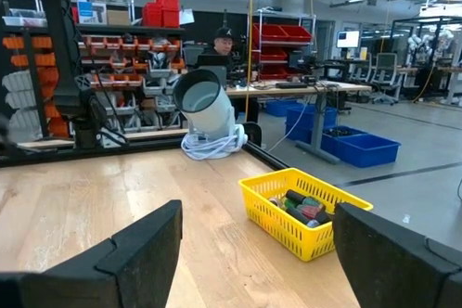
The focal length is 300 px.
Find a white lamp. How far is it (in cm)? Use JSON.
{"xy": [215, 137], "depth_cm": 69.9}
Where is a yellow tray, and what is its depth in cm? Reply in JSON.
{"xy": [308, 241], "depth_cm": 34.3}
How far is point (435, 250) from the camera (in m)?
0.068
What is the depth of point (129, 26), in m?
2.031
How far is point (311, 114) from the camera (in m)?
3.205
